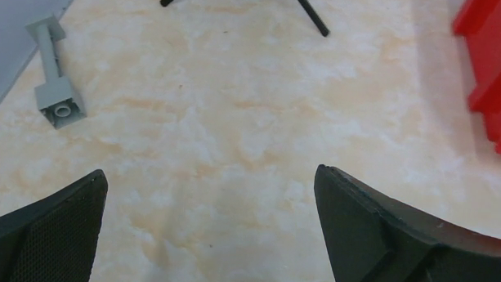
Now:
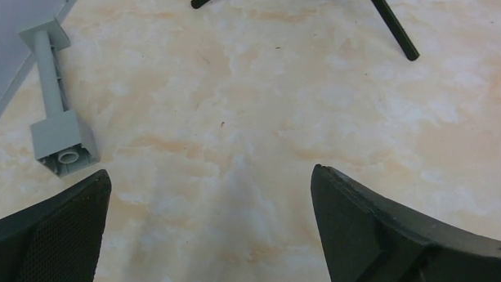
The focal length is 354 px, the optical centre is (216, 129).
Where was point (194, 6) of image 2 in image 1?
[162, 4]
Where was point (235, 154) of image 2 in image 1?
[189, 106]
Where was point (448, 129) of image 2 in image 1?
[347, 82]
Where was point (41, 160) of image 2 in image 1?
[42, 111]
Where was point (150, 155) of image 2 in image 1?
[125, 110]
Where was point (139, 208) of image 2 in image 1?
[115, 146]
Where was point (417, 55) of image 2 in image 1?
[327, 32]
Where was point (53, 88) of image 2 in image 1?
[51, 64]
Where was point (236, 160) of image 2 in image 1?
[189, 110]
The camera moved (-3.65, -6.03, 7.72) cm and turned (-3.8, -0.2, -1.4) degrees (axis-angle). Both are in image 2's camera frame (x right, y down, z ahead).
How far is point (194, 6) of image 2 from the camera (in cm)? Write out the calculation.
Match in image 1: (162, 4)
Lens distortion: small
Corrected for the turn = (162, 4) rotated by (3.8, 0.2, 1.4) degrees = (165, -24)
Shift in y = -24 − 6 = -30 px
Pixels from centre = -24 − 129 = -153 px
Depth = (focal length × move down − pixels from centre × move ahead) ÷ shift = (354 × (-6.03) − (-153) × 7.72) ÷ (-30) = (-2134.62 − (-1181.16)) ÷ (-30) = -953.46 ÷ (-30) = 31.8 cm
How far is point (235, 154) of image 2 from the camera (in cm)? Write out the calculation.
Match in image 1: (189, 106)
Lens distortion: small
Corrected for the turn = (189, 106) rotated by (3.8, 0.2, 1.4) degrees = (191, 82)
Shift in y = 82 − 154 = -72 px
Pixels from centre = 82 − 129 = -47 px
Depth = (focal length × move down − pixels from centre × move ahead) ÷ shift = (354 × (-6.03) − (-47) × 7.72) ÷ (-72) = (-2134.62 − (-362.84)) ÷ (-72) = -1771.78 ÷ (-72) = 24.6 cm
